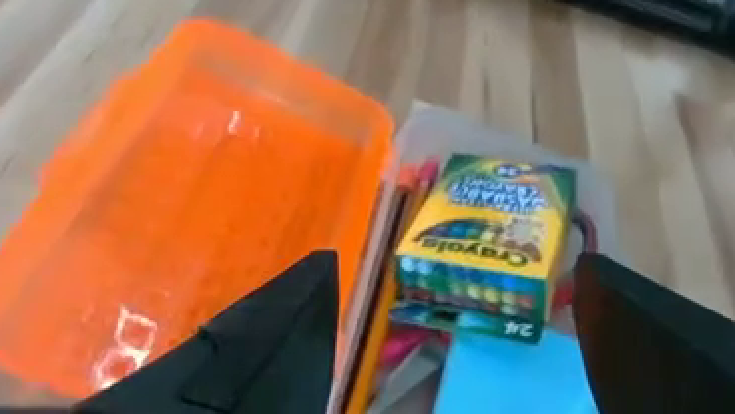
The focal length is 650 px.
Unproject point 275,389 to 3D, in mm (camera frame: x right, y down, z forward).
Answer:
(-10, 20, 72)

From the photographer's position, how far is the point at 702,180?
47.1 centimetres

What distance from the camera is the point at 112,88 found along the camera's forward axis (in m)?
0.39

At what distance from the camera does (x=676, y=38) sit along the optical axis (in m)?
0.60

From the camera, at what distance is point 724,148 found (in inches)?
19.90

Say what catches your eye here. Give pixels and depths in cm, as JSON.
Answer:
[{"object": "green-yellow packet", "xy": [489, 239], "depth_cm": 30.6}]

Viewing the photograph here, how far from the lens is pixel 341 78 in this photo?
449 millimetres

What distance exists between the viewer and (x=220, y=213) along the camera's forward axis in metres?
0.35

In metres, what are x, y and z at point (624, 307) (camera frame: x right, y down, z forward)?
(0.034, 0.013, 0.084)

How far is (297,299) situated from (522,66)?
18.27 inches

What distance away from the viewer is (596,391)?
0.09 m

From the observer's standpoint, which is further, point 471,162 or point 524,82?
point 524,82

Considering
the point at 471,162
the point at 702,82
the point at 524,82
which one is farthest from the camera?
the point at 702,82

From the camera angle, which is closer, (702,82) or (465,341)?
(465,341)

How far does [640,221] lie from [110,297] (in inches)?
12.83

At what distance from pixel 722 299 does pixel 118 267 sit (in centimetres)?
35.2

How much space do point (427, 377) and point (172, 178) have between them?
0.17m

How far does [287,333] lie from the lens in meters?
0.08
